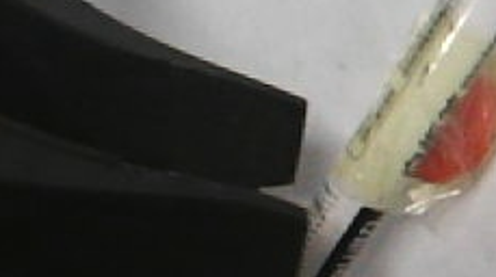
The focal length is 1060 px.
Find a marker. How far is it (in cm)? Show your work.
Pixel: (436, 122)
Opposite edges: (383, 87), (490, 153)
Size in the image = √((490 − 383)² + (153 − 87)²) = 126 px
Real size ≈ 2.7 cm
Distance = focal length × real size ÷ size in the image = 1060 × 2.7 ÷ 126 = 22.7 cm
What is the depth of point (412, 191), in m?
0.226
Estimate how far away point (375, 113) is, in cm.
22.4
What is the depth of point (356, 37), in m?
0.255
